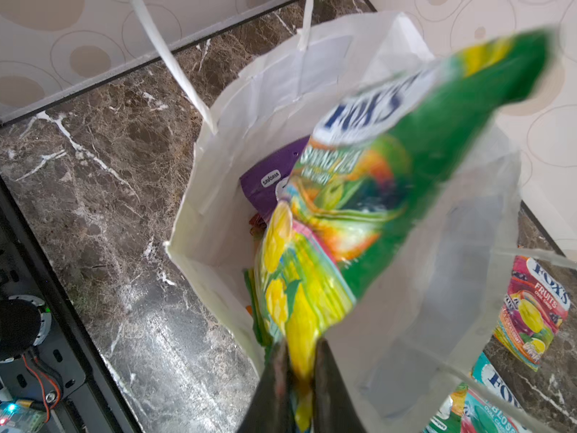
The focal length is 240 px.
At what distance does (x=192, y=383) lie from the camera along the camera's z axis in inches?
13.08

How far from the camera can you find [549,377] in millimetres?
391

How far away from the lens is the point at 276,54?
0.137 metres

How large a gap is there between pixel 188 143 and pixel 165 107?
71mm

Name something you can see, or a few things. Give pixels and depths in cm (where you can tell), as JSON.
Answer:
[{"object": "green pouch", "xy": [386, 179]}, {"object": "purple pouch", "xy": [270, 179], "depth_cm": 23.5}, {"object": "paper bag", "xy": [217, 209]}]

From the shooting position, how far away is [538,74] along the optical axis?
0.192 ft

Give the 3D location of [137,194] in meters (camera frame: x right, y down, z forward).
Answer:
(-0.225, -0.031, 0.375)

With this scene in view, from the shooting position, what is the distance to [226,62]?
44.1cm

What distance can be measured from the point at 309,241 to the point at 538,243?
0.594 meters

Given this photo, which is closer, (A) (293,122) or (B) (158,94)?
(A) (293,122)

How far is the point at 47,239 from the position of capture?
0.350 metres

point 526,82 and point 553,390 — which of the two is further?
point 553,390

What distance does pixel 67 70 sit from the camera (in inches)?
16.39

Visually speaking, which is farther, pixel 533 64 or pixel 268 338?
pixel 268 338

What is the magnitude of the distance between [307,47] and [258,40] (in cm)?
38.7

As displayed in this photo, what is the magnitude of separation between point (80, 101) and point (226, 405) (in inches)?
18.73

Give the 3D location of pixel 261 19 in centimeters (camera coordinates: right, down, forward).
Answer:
(-5.2, -35.8, 47.0)

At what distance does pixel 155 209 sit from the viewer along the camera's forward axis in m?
0.374
